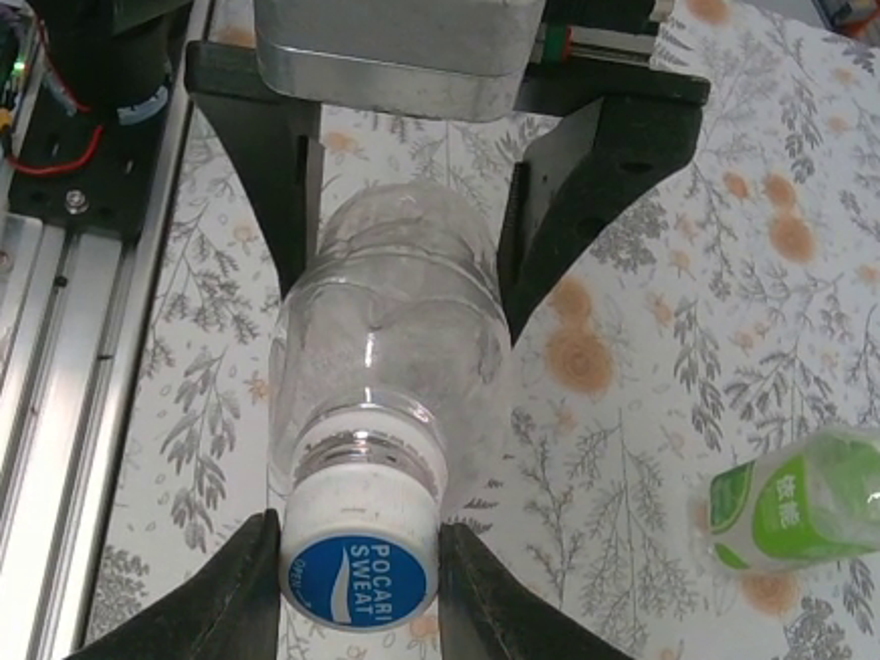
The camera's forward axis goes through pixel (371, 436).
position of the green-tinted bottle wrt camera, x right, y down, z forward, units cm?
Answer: (22.3, 2.5, 36.7)
